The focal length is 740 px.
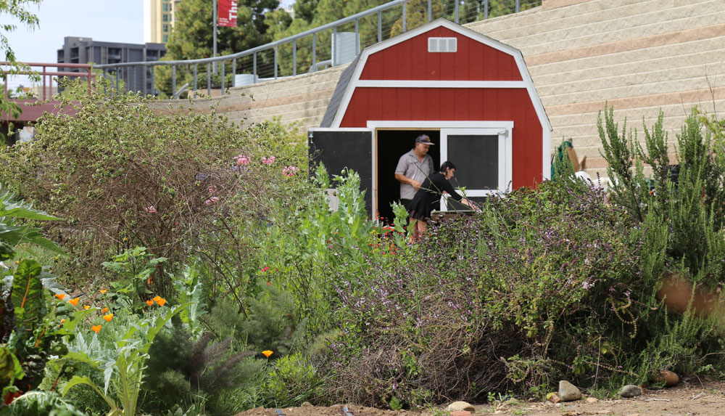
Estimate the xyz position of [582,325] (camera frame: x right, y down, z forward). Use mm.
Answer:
(1428, 762, 4828)

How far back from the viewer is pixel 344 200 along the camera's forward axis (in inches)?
247

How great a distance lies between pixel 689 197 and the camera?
5488 millimetres

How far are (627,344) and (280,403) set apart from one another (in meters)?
2.30

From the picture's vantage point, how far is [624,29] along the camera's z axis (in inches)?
614

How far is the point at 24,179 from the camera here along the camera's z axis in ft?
21.2

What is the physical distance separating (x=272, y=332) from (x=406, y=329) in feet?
3.06

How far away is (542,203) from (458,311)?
152cm

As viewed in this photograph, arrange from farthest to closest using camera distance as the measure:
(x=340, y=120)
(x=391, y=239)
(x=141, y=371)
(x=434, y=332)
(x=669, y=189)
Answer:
(x=340, y=120) → (x=391, y=239) → (x=669, y=189) → (x=434, y=332) → (x=141, y=371)

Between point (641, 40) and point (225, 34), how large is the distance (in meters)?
27.1

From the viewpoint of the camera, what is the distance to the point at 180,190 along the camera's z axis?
217 inches

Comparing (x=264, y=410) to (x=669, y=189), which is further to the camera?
(x=669, y=189)

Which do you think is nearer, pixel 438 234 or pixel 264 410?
pixel 264 410

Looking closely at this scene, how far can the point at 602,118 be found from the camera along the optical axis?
613 inches

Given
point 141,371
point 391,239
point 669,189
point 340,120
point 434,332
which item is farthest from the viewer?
point 340,120

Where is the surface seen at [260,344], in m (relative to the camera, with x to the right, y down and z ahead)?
(-0.66, 0.89, 4.86)

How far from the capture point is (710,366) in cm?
489

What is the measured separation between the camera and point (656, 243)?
16.4ft

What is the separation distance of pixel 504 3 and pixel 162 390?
674 inches

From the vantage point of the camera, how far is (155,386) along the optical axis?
12.8ft

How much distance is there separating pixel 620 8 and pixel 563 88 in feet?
6.50

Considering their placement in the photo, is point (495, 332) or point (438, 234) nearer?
point (495, 332)

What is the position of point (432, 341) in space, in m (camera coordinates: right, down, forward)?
(0.43, 0.81, 4.52)
